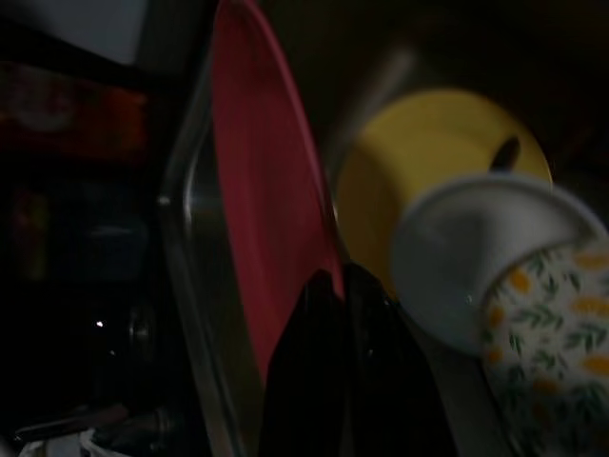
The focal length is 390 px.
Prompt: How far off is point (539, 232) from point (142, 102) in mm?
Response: 480

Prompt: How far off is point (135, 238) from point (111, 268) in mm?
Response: 48

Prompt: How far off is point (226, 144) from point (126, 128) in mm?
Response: 333

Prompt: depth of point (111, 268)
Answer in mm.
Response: 494

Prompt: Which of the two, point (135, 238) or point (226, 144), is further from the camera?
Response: point (135, 238)

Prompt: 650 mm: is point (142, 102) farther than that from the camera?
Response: no

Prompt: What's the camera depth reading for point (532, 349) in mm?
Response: 257

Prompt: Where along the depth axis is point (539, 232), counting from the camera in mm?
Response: 277

